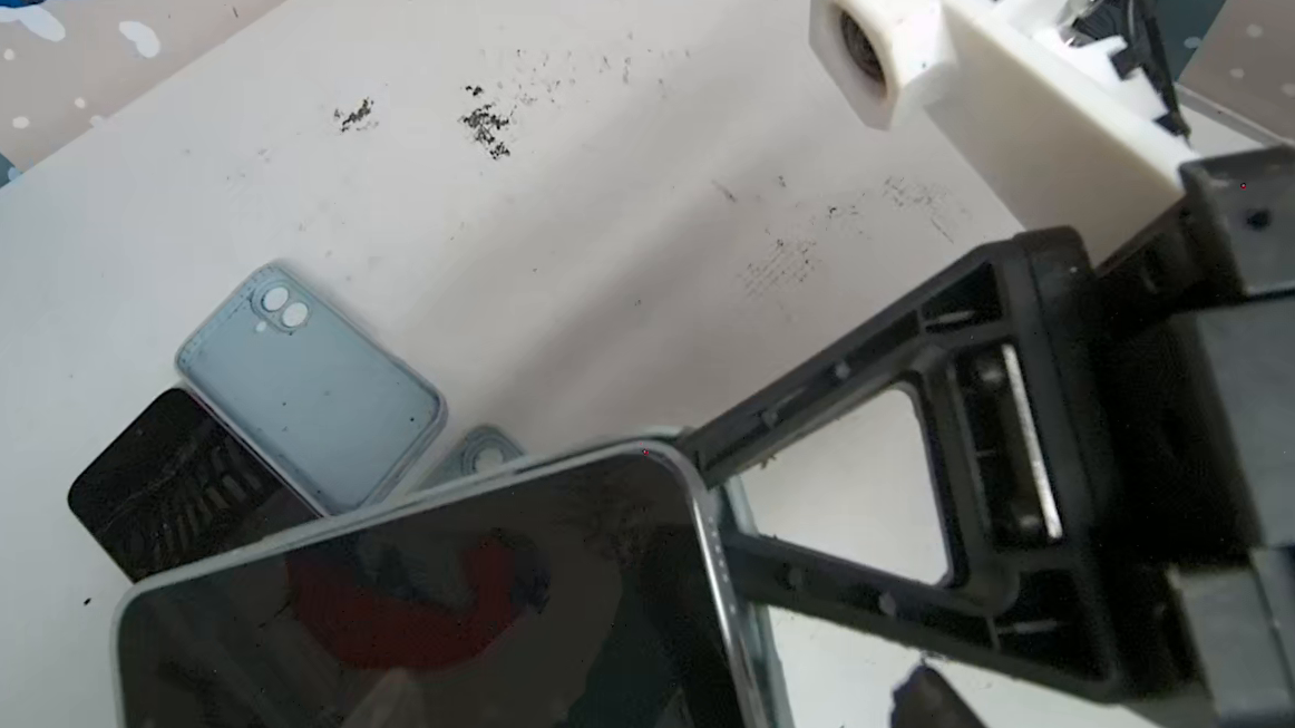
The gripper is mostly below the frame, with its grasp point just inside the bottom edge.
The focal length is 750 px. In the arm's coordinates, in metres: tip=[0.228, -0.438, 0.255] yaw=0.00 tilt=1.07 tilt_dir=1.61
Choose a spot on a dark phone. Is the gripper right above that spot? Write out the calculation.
Dark phone: at (169, 477)
Spot straight below the gripper: (666, 726)
Gap right in the image ~ -0.256 m
Gap up in the image ~ 0.124 m
Image right, in the arm's axes = (cos(yaw), sin(yaw)) = (cos(0.00), sin(0.00)) = (1.000, 0.000)
Image up, in the arm's axes = (-sin(yaw), cos(yaw)) = (0.000, 1.000)
Move = gap right * image right + gap up * image up = -0.256 * (1.000, 0.000) + 0.124 * (0.000, 1.000) = (-0.256, 0.124) m
Target = tip + move = (0.228, -0.438) + (-0.256, 0.124) = (-0.028, -0.314) m
Distance to move = sqrt((-0.256)**2 + 0.124**2) = 0.284 m
Lined up (within 0.02 m)? 0.284 >= 0.02, so no
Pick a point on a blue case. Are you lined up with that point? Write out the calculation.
Blue case: at (320, 410)
Spot straight below the gripper: (666, 726)
Gap right in the image ~ -0.190 m
Gap up in the image ~ 0.156 m
Image right, in the arm's axes = (cos(yaw), sin(yaw)) = (cos(0.00), sin(0.00)) = (1.000, 0.000)
Image up, in the arm's axes = (-sin(yaw), cos(yaw)) = (0.000, 1.000)
Move = gap right * image right + gap up * image up = -0.190 * (1.000, 0.000) + 0.156 * (0.000, 1.000) = (-0.190, 0.156) m
Target = tip + move = (0.228, -0.438) + (-0.190, 0.156) = (0.038, -0.282) m
Distance to move = sqrt((-0.190)**2 + 0.156**2) = 0.246 m
Lined up (within 0.02 m)? 0.246 >= 0.02, so no
